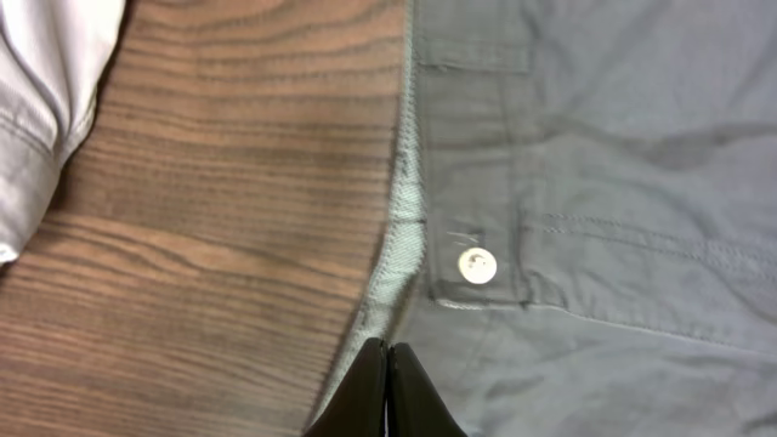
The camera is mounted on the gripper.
How far am I from the grey cloth at (595, 102), measured at the fingertips (millimeters)?
154 mm
What lateral correction lines the TCP up with the pale round button (millimeters)?
right: 40 mm
Please report the distance between the lens and the pale round button. (Unit: millimeters)
181 mm
